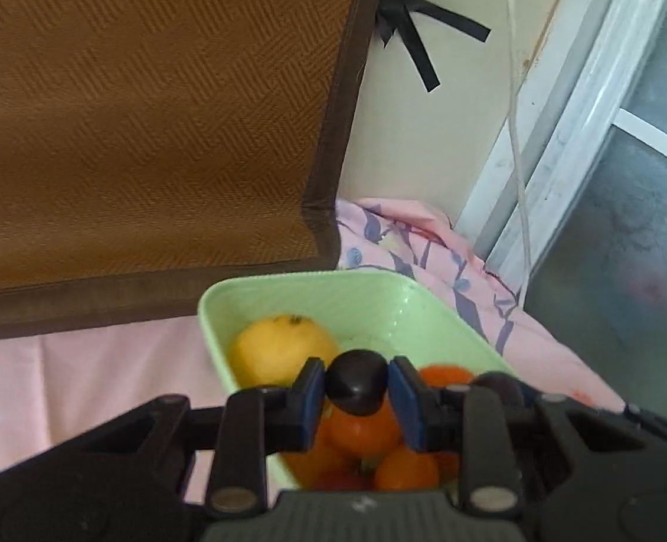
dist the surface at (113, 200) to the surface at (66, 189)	4cm
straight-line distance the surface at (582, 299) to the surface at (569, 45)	32cm
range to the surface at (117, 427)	8cm
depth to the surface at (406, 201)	48cm
